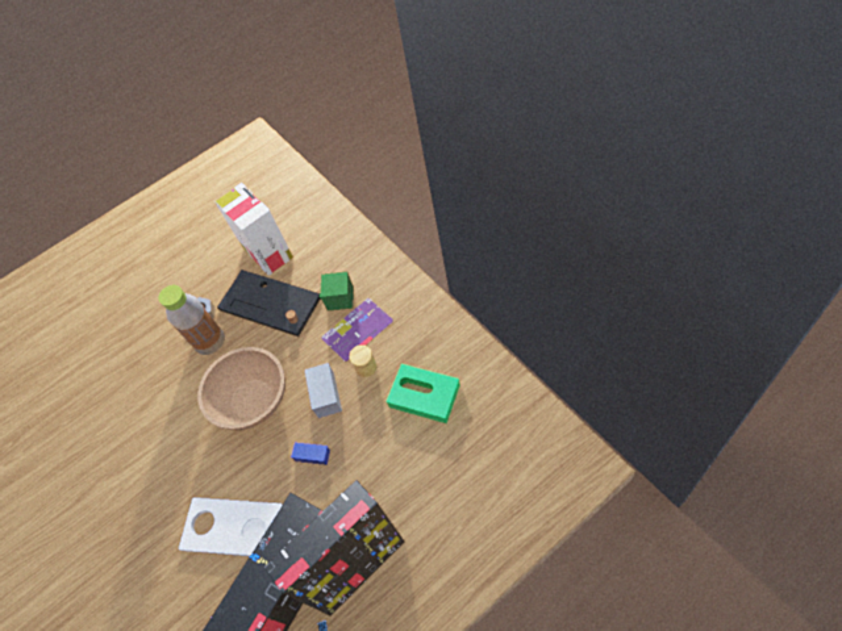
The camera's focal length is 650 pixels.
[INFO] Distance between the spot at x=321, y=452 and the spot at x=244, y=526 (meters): 0.120
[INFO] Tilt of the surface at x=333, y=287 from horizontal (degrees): 0
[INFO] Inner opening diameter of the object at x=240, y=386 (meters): 0.101
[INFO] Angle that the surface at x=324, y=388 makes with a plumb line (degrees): 90
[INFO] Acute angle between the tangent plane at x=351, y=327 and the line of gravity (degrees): 90
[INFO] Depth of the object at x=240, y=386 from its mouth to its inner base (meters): 0.038
